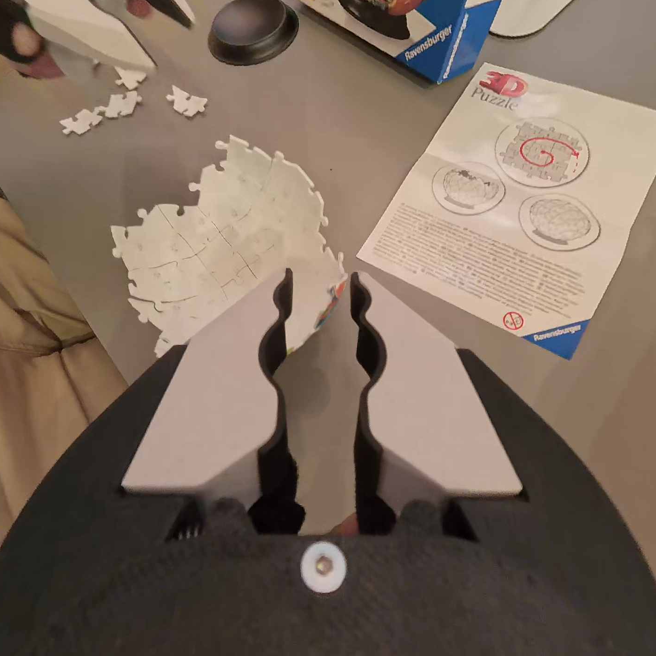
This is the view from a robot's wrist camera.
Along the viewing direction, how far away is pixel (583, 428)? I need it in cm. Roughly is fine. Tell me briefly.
The range from the camera to pixel (583, 428) is 22 centimetres.
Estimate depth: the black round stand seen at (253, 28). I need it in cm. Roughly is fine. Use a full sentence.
Along the camera's viewing axis, the black round stand seen at (253, 28) is 34 centimetres out.
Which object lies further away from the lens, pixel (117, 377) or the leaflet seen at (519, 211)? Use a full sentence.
Between pixel (117, 377) and the leaflet seen at (519, 211), the object deeper in the scene is pixel (117, 377).
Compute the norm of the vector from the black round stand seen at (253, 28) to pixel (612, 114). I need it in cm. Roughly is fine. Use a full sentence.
The distance separating the black round stand seen at (253, 28) and pixel (612, 114) is roughly 32 centimetres.
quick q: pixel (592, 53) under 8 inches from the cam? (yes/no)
No
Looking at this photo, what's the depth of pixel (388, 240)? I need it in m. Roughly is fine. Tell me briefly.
Pixel (388, 240) lies at roughly 0.27 metres from the camera.
